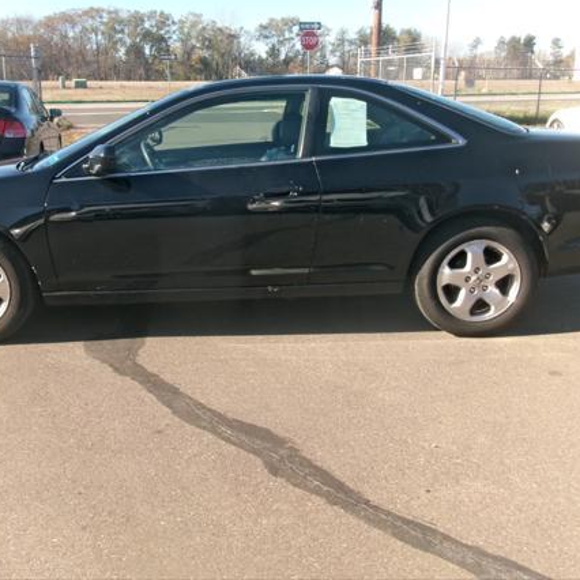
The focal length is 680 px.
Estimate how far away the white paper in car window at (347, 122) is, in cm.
425.4
